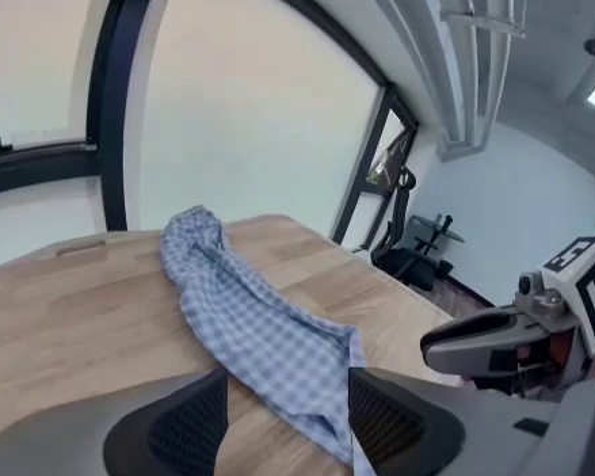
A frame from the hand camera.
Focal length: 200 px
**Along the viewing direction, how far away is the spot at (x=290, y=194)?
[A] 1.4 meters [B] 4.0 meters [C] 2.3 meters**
[A] 1.4 meters

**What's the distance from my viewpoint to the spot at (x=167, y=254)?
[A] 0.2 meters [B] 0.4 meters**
[B] 0.4 meters

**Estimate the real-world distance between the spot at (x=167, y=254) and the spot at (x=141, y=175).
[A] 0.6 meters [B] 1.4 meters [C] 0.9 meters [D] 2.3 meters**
[A] 0.6 meters

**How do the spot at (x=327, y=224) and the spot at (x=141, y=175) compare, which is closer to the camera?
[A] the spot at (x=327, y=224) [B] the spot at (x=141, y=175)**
[B] the spot at (x=141, y=175)

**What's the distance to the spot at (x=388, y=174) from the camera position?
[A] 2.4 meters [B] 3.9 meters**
[A] 2.4 meters

